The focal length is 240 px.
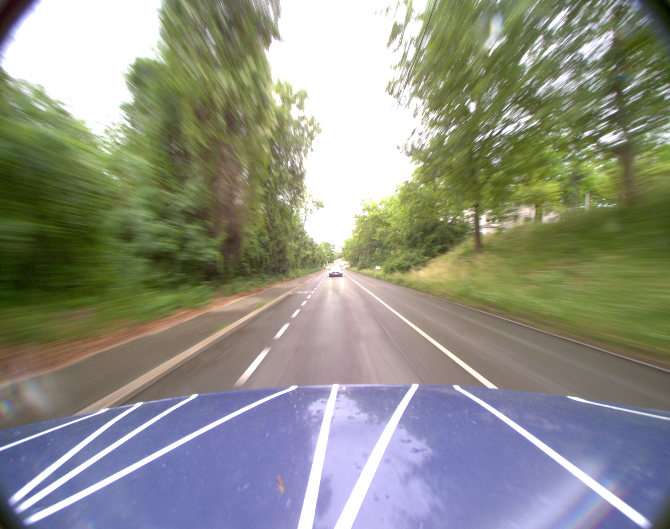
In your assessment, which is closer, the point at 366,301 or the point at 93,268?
the point at 93,268

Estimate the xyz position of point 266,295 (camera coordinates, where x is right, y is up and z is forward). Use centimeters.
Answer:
(-356, -147, 1209)

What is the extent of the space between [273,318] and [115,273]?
4.54m

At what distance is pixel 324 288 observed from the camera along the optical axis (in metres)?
16.7

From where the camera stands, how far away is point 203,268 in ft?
27.7

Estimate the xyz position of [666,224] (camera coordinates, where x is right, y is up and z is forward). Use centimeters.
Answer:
(926, 120, 660)

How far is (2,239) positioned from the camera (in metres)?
3.27

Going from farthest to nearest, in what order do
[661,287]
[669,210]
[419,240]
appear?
[419,240], [669,210], [661,287]

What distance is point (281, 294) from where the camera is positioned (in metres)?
12.6

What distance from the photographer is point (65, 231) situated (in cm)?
477

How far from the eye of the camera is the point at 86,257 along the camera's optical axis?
5.03 m

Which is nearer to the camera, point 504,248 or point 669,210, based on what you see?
point 669,210

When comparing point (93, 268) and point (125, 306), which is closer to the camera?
point (125, 306)

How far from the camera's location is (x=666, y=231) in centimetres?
702

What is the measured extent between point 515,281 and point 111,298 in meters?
13.2

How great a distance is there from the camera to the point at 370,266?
4647 cm

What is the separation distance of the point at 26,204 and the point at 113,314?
2.55 metres

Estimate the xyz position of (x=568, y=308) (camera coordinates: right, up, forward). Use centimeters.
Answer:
(622, -112, 632)

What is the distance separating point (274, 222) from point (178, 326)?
11.5 metres

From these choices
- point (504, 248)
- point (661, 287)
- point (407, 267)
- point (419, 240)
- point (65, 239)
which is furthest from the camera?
point (419, 240)

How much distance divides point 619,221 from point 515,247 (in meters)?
4.29

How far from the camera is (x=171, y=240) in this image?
290 inches

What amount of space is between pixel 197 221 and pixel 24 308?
209 inches
